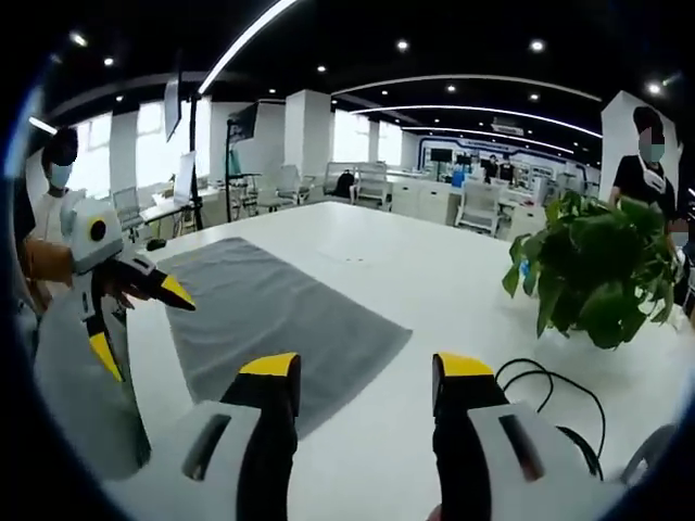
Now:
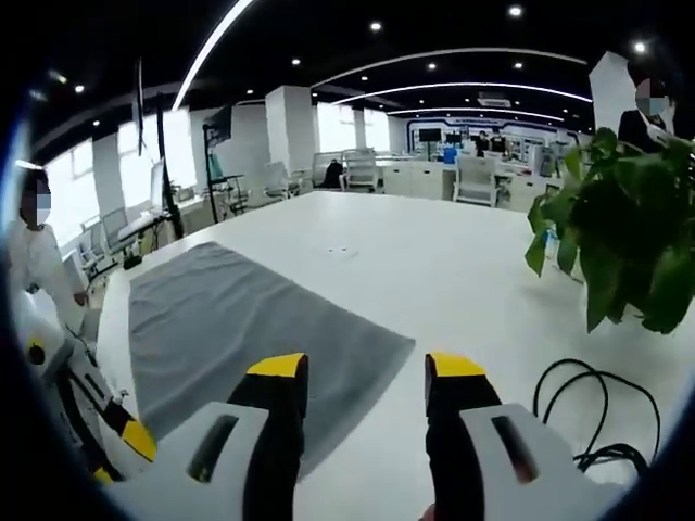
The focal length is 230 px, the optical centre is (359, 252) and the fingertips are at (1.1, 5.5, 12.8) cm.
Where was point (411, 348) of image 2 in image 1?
[409, 336]
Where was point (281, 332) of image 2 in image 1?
[314, 319]
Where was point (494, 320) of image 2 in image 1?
[471, 325]
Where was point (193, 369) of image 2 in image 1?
[238, 341]
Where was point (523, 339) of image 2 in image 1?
[491, 340]
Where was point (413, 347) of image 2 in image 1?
[410, 336]
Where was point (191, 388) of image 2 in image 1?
[238, 356]
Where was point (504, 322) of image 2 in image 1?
[478, 327]
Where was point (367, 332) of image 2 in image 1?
[377, 322]
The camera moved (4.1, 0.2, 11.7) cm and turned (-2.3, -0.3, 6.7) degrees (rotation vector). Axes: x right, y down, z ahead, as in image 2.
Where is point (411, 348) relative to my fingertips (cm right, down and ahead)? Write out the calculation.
In image 1: (409, 336)
Lens distortion: small
Corrected for the turn = (409, 336) rotated by (2.3, 0.3, -6.7) degrees = (418, 319)
Disparity in y = 319 − 348 = -29 px
Pixels from centre = 319 − 252 = 67 px
Depth = (focal length × move down − pixels from centre × move ahead) ÷ disparity = (230 × 0.2 − 67 × 11.7) ÷ (-29) = (46 − 783.9) ÷ (-29) = -737.9 ÷ (-29) = 25.4 cm
Right of the camera ≈ 6.3 cm
Down from the camera ≈ 11.5 cm
From the fingertips = (right, down, depth) − fingertips = (6.3, 11.5, 25.4) − (1.1, 5.5, 12.8) = (5.2, 6.0, 12.6) cm
Between the fingers? no
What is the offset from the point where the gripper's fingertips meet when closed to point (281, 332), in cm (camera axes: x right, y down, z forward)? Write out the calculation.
In image 1: (314, 319)
Lens distortion: too large to triangulate
Depth by eye ≈ 28.9 cm
Right of the camera ≈ -10.6 cm
Down from the camera ≈ 11.0 cm
From the fingertips = (right, down, depth) − fingertips = (-10.6, 11.0, 28.9) − (1.1, 5.5, 12.8) = (-11.7, 5.5, 16.1) cm
Between the fingers? no
